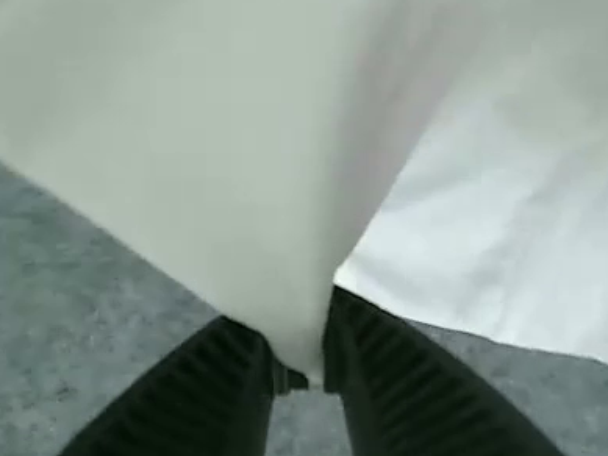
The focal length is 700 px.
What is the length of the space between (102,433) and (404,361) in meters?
0.045

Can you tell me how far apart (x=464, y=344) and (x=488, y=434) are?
114 millimetres

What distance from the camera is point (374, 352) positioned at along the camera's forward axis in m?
0.115

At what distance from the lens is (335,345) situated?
0.123 meters

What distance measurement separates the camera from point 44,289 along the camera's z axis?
21.9 centimetres

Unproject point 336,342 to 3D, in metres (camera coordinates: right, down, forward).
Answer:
(0.006, 0.020, 0.122)

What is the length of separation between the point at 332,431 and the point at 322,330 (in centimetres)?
10.6

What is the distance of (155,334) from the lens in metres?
0.221

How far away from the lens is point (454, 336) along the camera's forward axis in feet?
0.657

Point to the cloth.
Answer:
[372,69]

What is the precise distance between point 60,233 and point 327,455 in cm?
10.7

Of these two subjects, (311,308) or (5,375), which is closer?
(311,308)

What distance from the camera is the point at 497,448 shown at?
9.0 centimetres

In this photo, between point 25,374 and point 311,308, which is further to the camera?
point 25,374

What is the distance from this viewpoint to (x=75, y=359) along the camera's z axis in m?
0.228

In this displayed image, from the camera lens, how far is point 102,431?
9.5 centimetres

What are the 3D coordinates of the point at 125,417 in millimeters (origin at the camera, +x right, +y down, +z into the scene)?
(-24, 25, 98)
